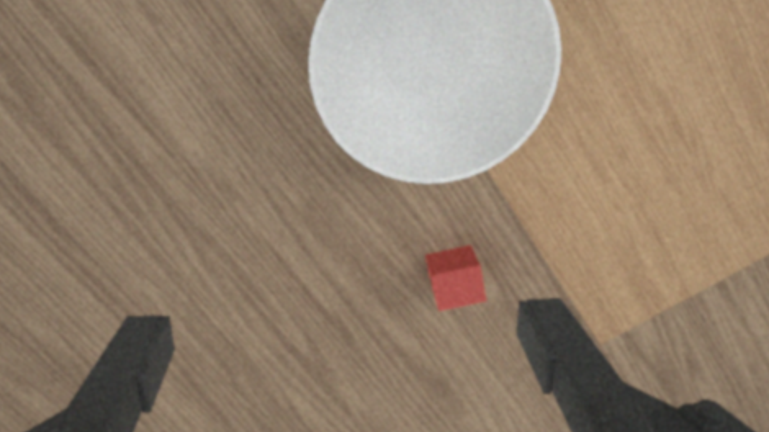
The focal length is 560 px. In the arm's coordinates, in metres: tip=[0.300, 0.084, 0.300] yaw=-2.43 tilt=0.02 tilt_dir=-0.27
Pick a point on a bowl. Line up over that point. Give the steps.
Bowl: at (434, 58)
Going straight down, the gripper lands at: (341, 66)
Gap right in the image ≈ 0.073 m
Gap up in the image ≈ 0.000 m
Image right, in the arm's axes = (cos(yaw), sin(yaw)) = (cos(-2.43), sin(-2.43)) = (-0.757, -0.653)
Image up, in the arm's axes = (-sin(yaw), cos(yaw)) = (0.653, -0.757)
Move = gap right * image right + gap up * image up = 0.073 * (-0.757, -0.653) + 0.000 * (0.653, -0.757) = (-0.055, -0.048) m
Target = tip + move = (0.300, 0.084) + (-0.055, -0.048) = (0.245, 0.036) m
Distance to move = sqrt((-0.055)^2 + (-0.048)^2) = 0.073 m
Lined up already (within 0.02 m)? 0.073 >= 0.02, so no
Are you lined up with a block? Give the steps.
Block: at (455, 277)
Going straight down, the gripper lands at: (341, 66)
Gap right in the image ≈ 0.090 m
Gap up in the image ≈ -0.181 m
Image right, in the arm's axes = (cos(yaw), sin(yaw)) = (cos(-2.43), sin(-2.43)) = (-0.757, -0.653)
Image up, in the arm's axes = (-sin(yaw), cos(yaw)) = (0.653, -0.757)
Move = gap right * image right + gap up * image up = 0.090 * (-0.757, -0.653) + (-0.181) * (0.653, -0.757) = (-0.186, 0.078) m
Target = tip + move = (0.300, 0.084) + (-0.186, 0.078) = (0.114, 0.162) m
Distance to move = sqrt((-0.186)^2 + 0.078^2) = 0.202 m
Lined up (within 0.02 m)? 0.202 >= 0.02, so no
